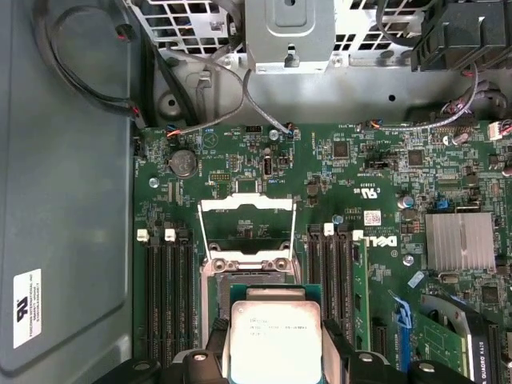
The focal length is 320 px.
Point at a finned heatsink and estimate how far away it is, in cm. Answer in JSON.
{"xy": [460, 240], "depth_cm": 22.9}
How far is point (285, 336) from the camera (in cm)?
14.2
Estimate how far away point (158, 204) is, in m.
0.25
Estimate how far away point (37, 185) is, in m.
0.14
